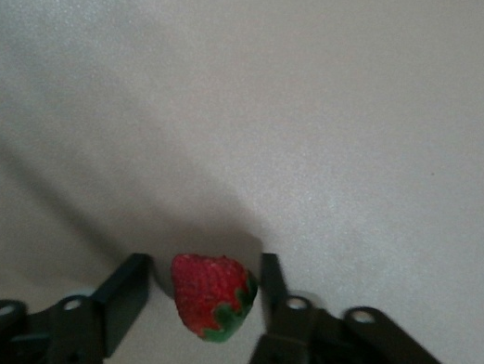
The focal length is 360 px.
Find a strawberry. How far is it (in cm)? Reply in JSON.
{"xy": [214, 288], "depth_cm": 12.8}
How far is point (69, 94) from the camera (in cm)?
13.8
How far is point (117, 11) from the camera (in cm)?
13.9
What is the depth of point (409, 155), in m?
0.16
